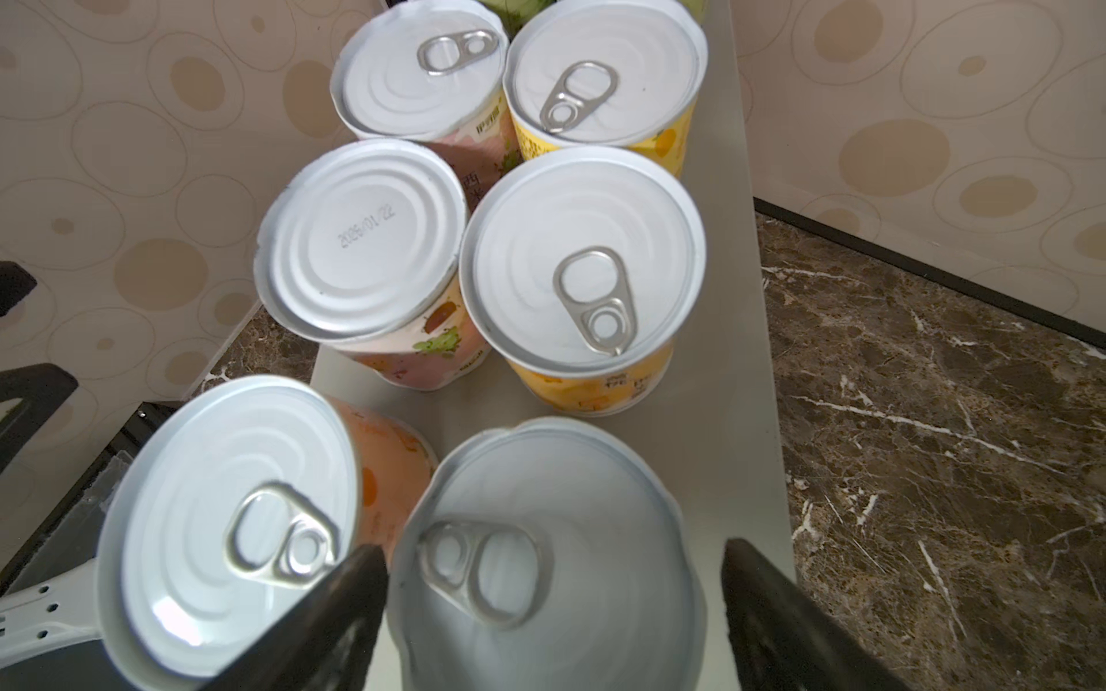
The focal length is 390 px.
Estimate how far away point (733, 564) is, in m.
0.087
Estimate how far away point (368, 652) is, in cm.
8.7
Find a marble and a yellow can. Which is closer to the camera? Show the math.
Marble: pixel (942, 404), depth ≈ 46.3 cm
Yellow can: pixel (585, 240), depth ≈ 12.2 cm
Compare the depths: 12.2 < 46.3
Closer to the camera: yellow can
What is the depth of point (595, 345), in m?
0.110
